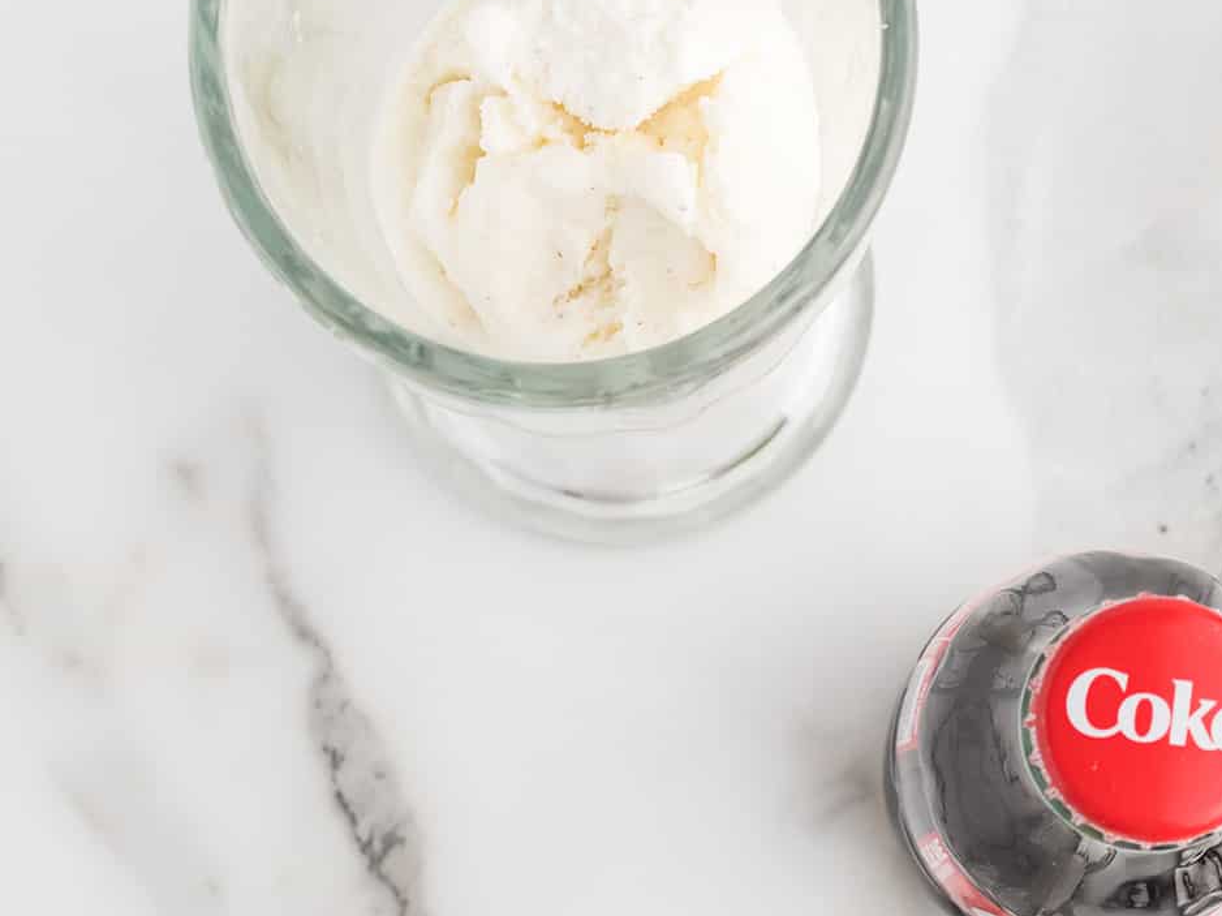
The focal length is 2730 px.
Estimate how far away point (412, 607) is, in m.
0.41
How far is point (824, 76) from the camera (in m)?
0.37
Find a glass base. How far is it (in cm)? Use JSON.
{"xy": [650, 454], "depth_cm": 40.3}
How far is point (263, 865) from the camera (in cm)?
41.5
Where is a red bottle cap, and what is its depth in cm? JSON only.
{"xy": [1154, 721], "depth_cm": 31.6}
